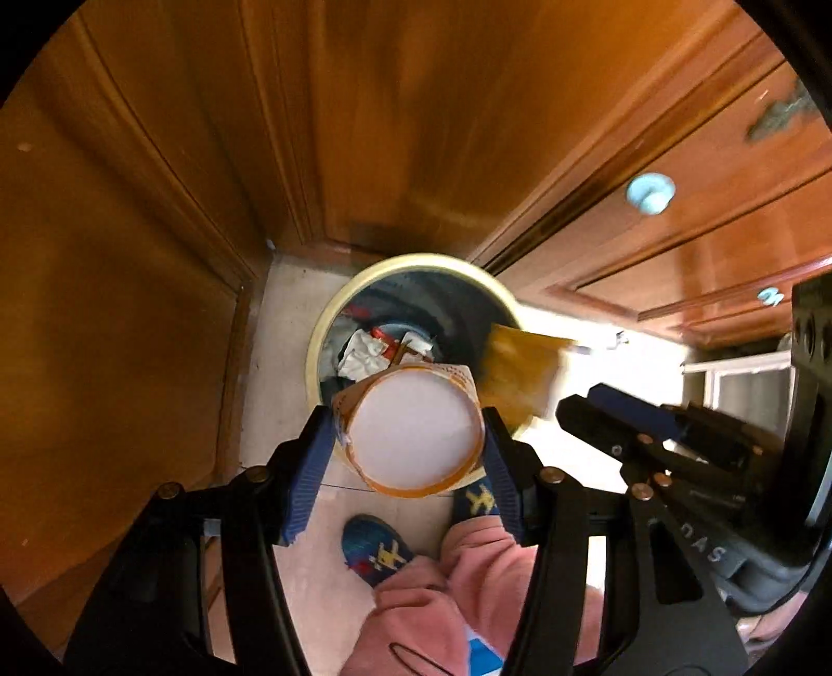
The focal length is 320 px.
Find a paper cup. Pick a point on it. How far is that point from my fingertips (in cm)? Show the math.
Where the fingertips would meet: pixel (410, 416), depth ≈ 13.1 cm
Paper cup: pixel (411, 430), depth ≈ 11.0 cm
Ahead = object depth - fingertip depth = 11.0 - 13.1 = -2.1 cm
Right of the fingertips ≈ 0.0 cm
Down from the fingertips ≈ 0.0 cm
Total distance = sqrt(ahead^2 + right^2 + down^2) = sqrt((-2.1)^2 + 0.0^2 + 0.0^2) = 2.1 cm
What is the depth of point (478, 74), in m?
0.16
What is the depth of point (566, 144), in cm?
20.7
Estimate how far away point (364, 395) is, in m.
0.11
